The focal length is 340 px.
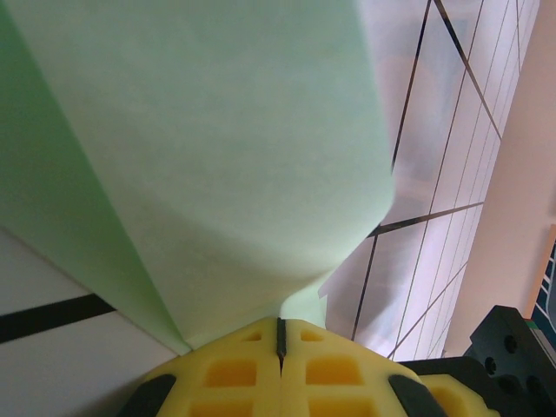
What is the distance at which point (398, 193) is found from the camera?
0.542 feet

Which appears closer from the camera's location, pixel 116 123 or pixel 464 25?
pixel 116 123

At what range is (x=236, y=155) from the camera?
0.070m

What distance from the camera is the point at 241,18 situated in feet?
0.204

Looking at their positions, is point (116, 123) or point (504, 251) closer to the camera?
point (116, 123)

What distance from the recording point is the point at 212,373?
71 millimetres

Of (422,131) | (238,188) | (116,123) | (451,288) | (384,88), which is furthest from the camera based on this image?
(451,288)

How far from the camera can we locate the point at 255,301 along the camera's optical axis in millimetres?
88

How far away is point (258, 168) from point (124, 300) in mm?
38

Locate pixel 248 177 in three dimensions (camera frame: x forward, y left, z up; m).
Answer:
(0.075, 0.006, 0.007)

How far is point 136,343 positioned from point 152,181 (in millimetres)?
29

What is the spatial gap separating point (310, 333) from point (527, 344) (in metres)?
0.099

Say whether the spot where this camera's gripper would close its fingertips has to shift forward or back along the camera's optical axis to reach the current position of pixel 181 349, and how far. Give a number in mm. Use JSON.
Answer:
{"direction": "back", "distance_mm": 23}

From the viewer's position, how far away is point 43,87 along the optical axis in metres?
0.041

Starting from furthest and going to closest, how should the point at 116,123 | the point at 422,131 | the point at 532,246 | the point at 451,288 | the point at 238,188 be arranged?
the point at 532,246
the point at 451,288
the point at 422,131
the point at 238,188
the point at 116,123

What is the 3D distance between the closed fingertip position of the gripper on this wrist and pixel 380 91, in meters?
0.088

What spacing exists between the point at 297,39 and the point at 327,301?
8.9 centimetres

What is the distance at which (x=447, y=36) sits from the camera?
168 millimetres

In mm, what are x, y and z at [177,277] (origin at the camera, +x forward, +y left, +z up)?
(65, 19, -13)

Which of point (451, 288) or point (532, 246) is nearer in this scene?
point (451, 288)

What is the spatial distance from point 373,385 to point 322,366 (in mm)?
14

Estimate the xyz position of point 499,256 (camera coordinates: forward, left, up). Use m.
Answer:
(0.605, -0.397, -0.082)

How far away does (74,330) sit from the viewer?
0.168ft

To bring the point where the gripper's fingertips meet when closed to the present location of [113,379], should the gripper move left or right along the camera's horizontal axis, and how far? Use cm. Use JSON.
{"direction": "left", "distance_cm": 3.0}

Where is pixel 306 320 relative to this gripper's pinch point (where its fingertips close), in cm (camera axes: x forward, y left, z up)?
(2.0, -0.8, -0.2)

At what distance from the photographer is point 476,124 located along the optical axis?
305 mm

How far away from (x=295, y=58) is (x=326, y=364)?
6.7 cm
